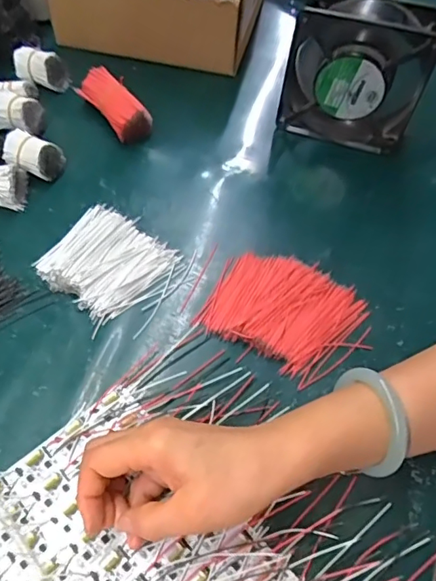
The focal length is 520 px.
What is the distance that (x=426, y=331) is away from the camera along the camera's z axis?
1.445 feet

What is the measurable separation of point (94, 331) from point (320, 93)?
30.7 centimetres

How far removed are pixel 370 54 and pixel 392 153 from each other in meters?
0.104

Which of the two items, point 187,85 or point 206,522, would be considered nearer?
point 206,522

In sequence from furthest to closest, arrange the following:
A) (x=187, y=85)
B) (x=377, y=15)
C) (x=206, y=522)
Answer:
(x=187, y=85) > (x=377, y=15) > (x=206, y=522)

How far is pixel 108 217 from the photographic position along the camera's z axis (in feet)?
1.540

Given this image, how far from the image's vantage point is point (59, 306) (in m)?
0.425

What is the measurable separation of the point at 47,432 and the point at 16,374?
0.186ft

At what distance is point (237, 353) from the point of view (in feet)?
1.360

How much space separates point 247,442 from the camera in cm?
29.9

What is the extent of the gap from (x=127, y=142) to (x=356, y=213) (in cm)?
23.4

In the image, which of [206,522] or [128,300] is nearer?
[206,522]

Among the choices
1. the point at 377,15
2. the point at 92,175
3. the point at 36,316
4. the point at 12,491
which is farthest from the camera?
the point at 92,175

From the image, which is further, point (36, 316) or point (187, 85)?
point (187, 85)

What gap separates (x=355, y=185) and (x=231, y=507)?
37.7cm

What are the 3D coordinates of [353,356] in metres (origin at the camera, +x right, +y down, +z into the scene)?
(0.104, 0.054, 0.423)

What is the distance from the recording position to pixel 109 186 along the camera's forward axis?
507mm

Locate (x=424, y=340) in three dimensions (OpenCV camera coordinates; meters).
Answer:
(0.161, 0.043, 0.436)

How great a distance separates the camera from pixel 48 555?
312 millimetres

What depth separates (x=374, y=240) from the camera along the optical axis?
49.3 cm

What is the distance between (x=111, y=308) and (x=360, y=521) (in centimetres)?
24.2

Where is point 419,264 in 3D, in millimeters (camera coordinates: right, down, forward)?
(170, -19, 480)

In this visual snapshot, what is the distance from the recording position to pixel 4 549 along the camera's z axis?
0.312m
